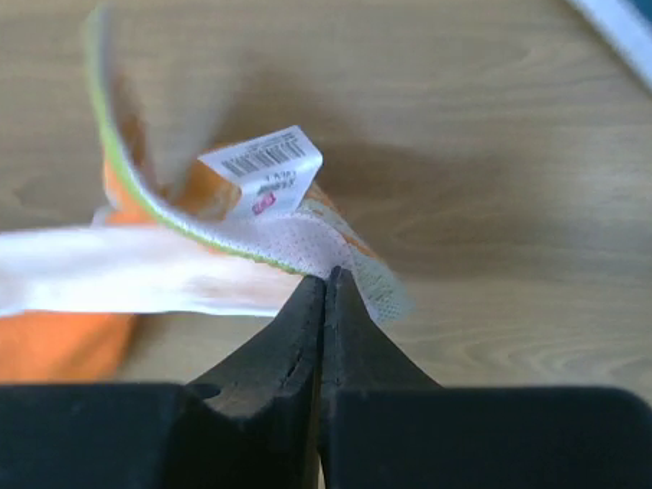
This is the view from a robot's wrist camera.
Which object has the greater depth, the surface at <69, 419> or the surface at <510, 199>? The surface at <510, 199>.
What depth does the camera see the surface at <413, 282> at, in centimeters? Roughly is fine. 31 cm.
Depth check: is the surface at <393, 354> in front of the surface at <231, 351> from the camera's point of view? Yes.
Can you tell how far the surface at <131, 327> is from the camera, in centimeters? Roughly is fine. 38 cm.
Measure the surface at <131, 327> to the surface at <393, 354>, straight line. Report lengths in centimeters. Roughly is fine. 32 cm.
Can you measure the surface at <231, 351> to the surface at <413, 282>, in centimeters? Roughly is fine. 13 cm.
